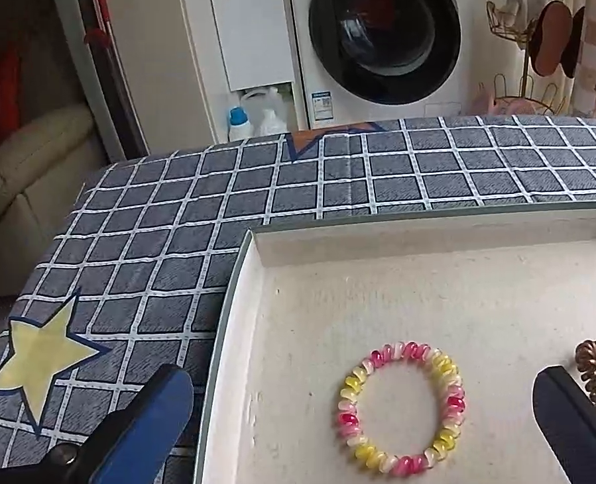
### In the actual world, the shallow white tray at (225, 347) is how far from the cloth at (159, 228)?
Around 180 mm

### What's the distance between the point at (215, 239) and the washing machine at (384, 23)?
Around 1057 mm

### Hey, which is nearer the camera, the shallow white tray at (225, 347) or the point at (63, 355)?
The shallow white tray at (225, 347)

